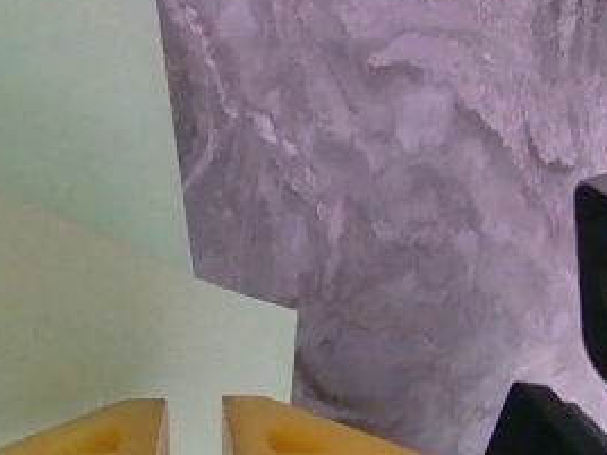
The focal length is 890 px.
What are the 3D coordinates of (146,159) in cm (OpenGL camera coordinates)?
(-2.4, 1.0, -13.3)

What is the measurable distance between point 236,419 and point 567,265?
0.736 ft

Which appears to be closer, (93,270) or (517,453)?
(93,270)

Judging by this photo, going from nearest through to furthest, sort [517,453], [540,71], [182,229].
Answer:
[182,229] → [517,453] → [540,71]

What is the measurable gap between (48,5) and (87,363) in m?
0.053

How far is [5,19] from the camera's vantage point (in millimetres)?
106

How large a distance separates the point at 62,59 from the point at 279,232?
6.5 centimetres

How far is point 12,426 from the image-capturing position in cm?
12.2

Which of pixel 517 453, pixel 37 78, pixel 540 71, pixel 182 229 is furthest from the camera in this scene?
pixel 540 71

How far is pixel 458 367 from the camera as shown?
0.796 feet

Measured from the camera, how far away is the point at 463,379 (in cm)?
24.6

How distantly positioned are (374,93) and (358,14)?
18 mm

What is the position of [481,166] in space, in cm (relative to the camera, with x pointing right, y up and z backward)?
(4.4, 1.6, -23.2)

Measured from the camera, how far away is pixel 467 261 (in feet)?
0.770

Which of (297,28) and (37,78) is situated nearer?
(37,78)

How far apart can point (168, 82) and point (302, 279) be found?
5.6 centimetres

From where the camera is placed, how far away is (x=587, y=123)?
0.284 meters

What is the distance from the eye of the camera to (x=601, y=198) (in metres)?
0.165

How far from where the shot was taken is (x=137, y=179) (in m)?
0.133

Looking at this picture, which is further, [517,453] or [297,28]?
[517,453]

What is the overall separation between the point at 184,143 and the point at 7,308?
41mm

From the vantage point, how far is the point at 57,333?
126 millimetres

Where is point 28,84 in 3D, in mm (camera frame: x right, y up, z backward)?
(-36, 18, -110)
